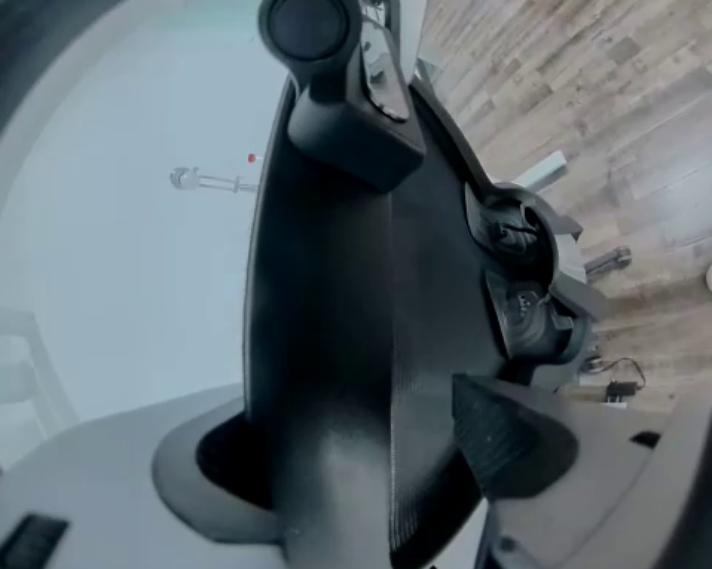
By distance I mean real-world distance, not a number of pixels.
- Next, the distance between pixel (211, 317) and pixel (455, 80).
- 2127 mm
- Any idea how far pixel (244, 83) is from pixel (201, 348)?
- 1226 mm
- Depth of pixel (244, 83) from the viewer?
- 834 mm
